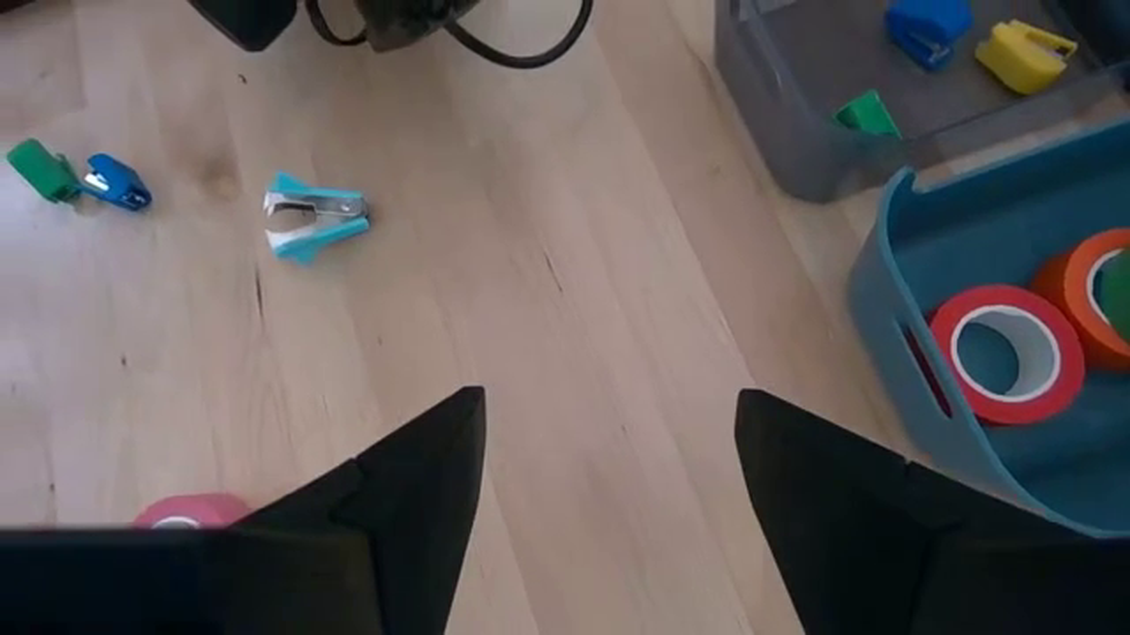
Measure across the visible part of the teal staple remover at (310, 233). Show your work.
Physical size ≈ 4.5 cm
Opposite edges: (303, 264), (322, 189)
Apparent size = √((322 - 303)² + (264 - 189)²) = 77 px
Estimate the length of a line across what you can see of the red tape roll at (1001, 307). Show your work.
Physical size ≈ 6.0 cm
Opposite edges: (982, 288), (1046, 417)
Apparent size = √((1046 - 982)² + (417 - 288)²) = 144 px
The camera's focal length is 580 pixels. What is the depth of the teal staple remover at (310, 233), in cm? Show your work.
Depth = focal length · physical size / apparent size = 580 · 4.5 / 77 = 33.9 cm
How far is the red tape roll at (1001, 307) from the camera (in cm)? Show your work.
Depth = focal length · physical size / apparent size = 580 · 6.0 / 144 = 24.2 cm
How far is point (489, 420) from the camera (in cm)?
29.6
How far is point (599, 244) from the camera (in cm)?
31.3
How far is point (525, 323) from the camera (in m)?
0.307
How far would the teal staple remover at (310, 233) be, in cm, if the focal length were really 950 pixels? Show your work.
Depth = focal length · physical size / apparent size = 950 · 4.5 / 77 = 55.5 cm
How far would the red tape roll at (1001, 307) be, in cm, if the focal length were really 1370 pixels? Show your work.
Depth = focal length · physical size / apparent size = 1370 · 6.0 / 144 = 57.1 cm
